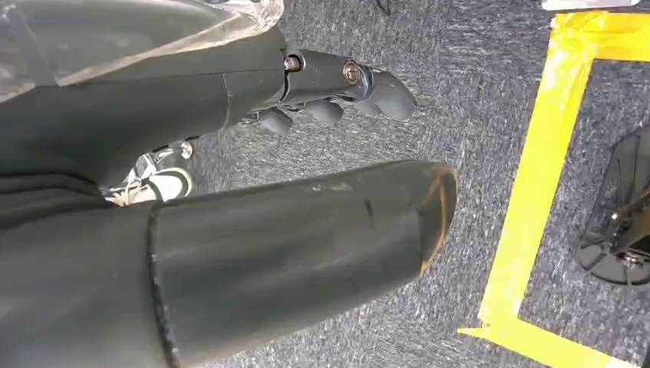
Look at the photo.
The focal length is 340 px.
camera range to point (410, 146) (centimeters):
49
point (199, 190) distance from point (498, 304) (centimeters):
64
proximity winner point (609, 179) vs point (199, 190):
point (609, 179)
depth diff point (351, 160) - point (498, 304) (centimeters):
10
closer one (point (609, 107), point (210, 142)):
point (609, 107)
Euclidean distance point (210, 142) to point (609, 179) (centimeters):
69
